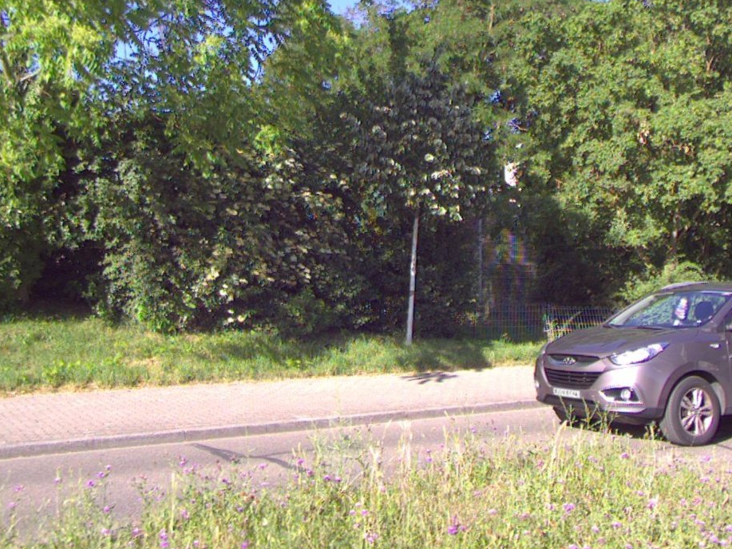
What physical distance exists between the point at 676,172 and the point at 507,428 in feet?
36.2

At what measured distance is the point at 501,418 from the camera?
9.83m

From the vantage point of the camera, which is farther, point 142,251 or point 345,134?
point 345,134

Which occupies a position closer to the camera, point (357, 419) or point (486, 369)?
point (357, 419)

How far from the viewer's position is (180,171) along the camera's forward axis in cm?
1378

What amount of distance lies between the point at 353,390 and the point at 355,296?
216 inches

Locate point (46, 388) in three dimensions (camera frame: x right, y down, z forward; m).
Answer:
(-4.39, 1.49, 10.40)

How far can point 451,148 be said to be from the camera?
15.5 metres

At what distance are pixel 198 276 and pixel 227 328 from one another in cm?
113

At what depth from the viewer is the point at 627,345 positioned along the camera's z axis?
29.1 feet

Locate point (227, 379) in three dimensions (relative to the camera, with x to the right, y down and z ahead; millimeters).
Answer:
(-2095, 1523, 11700)

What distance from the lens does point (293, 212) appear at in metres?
15.9

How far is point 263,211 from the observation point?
53.9 feet

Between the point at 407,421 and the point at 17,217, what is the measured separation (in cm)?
771

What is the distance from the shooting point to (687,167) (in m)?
18.2

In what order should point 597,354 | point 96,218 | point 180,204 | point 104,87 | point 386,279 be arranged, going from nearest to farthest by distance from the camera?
point 597,354 → point 104,87 → point 96,218 → point 180,204 → point 386,279

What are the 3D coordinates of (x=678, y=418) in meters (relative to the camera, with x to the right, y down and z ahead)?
(3.69, 1.65, 9.78)

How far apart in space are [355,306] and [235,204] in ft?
13.0

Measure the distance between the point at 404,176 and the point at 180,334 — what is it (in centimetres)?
515

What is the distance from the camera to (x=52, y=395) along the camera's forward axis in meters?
9.93

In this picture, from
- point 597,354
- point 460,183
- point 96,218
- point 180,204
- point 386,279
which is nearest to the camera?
point 597,354

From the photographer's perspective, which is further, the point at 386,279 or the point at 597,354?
the point at 386,279

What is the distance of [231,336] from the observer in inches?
545
